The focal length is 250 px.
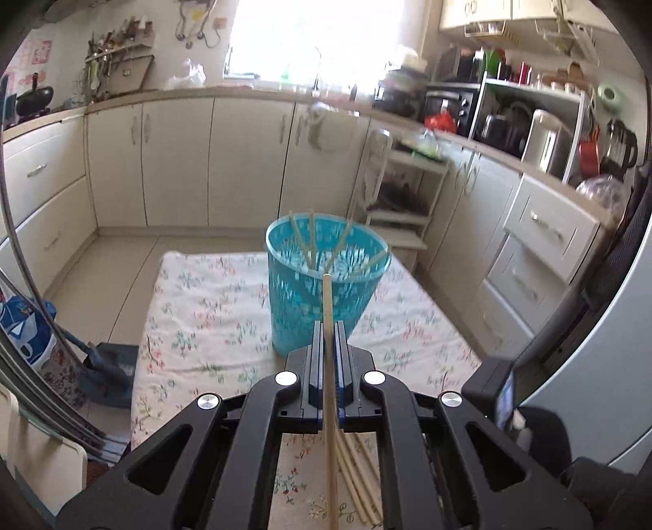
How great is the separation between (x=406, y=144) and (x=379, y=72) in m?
0.867

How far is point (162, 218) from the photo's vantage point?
1.119 metres

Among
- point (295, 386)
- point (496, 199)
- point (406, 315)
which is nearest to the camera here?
point (295, 386)

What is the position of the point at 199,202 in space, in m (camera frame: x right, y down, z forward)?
(-0.628, -0.314, 1.127)

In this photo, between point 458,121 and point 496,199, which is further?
point 458,121

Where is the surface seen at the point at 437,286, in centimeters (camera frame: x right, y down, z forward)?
(57.3, 10.7, 117.3)

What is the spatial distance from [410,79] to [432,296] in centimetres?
127.3

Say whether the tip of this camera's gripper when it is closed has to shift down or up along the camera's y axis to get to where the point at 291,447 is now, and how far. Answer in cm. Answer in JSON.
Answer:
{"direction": "down", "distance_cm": 15.7}

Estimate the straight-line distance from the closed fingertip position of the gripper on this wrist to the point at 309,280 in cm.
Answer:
8.8

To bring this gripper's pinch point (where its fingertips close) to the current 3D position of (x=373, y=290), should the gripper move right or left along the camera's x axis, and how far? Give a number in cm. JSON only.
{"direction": "right", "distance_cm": 5.0}

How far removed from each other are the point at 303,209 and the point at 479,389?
122.5cm

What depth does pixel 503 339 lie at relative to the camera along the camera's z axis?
2.452ft

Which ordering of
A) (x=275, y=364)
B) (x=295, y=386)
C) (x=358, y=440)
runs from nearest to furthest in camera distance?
(x=295, y=386)
(x=358, y=440)
(x=275, y=364)

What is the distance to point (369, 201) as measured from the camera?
1.120 m

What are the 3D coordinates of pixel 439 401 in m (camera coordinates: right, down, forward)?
(0.035, 0.041, 0.061)

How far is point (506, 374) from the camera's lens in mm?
146

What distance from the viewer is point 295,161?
44.04 inches

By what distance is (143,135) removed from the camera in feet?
2.742

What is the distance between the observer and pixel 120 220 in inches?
40.91

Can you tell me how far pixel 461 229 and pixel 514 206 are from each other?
347mm

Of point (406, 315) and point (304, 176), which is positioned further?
point (304, 176)

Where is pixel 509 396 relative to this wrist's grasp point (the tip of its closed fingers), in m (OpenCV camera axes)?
(0.150, 0.071, 0.009)

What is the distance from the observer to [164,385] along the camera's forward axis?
227 millimetres

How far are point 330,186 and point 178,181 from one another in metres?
0.768

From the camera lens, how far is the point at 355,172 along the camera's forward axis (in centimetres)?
120.9

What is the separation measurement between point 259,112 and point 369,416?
117.9 centimetres

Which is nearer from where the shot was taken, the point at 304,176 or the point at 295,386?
the point at 295,386
